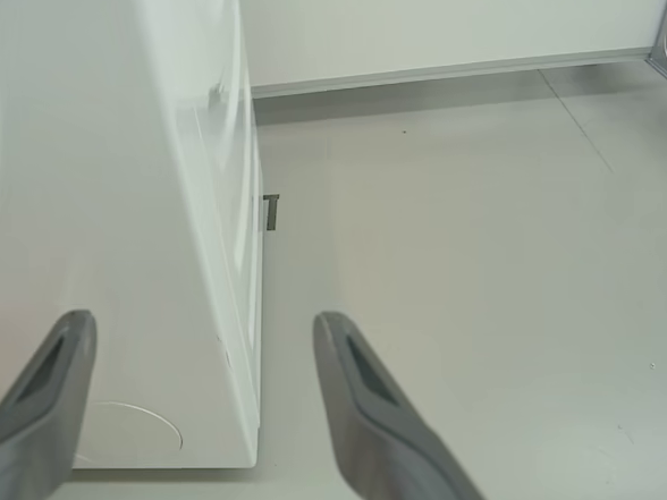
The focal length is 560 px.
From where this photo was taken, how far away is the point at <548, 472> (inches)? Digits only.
18.6

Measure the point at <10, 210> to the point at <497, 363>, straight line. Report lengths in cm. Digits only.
44.2

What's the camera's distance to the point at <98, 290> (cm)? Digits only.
28.2

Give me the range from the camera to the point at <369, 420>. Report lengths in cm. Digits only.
8.4

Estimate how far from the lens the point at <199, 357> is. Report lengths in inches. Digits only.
12.9

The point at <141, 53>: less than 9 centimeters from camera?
nope

